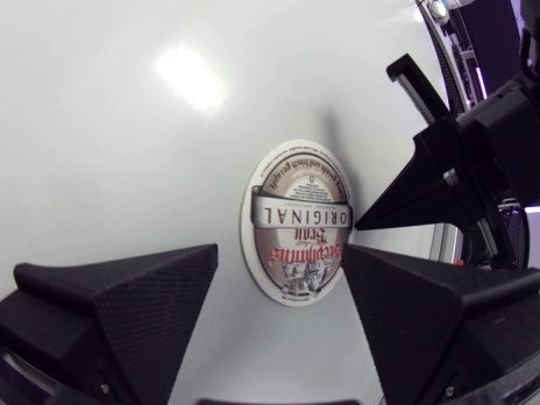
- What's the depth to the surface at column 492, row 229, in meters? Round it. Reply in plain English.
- Roughly 0.14 metres.
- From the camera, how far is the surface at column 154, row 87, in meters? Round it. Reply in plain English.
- 0.09 metres from the camera.
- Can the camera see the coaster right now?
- Yes
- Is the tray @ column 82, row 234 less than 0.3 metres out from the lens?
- This photo doesn't show any tray.
